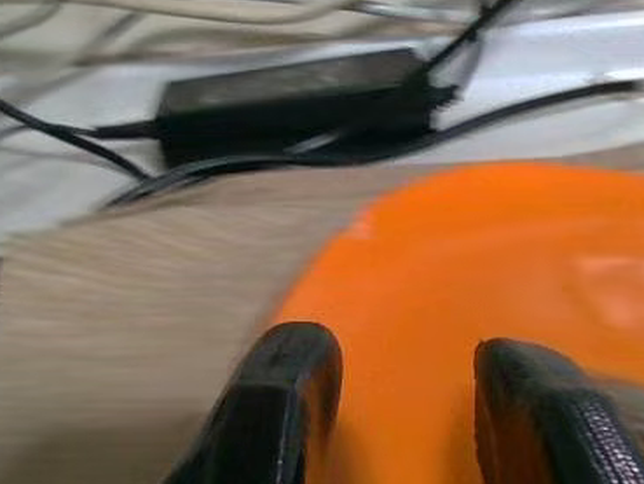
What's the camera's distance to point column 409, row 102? 13 inches or so.
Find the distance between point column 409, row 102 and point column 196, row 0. That's roughly 5 inches.
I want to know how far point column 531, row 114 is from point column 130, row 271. About 8 inches, straight-line.
